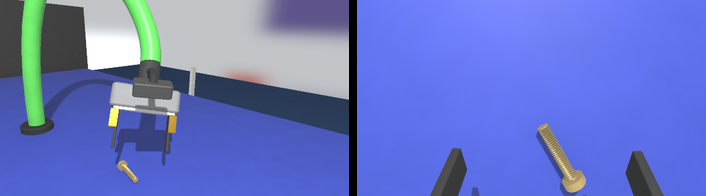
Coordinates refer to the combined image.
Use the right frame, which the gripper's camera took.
1. Let me know the depth of the bolt at (x=571, y=176).
8.3 inches
2. Report the depth value at point (x=429, y=40).
8.0 inches
3. What's the distance from my viewpoint to point (x=551, y=148)?
8.2 inches
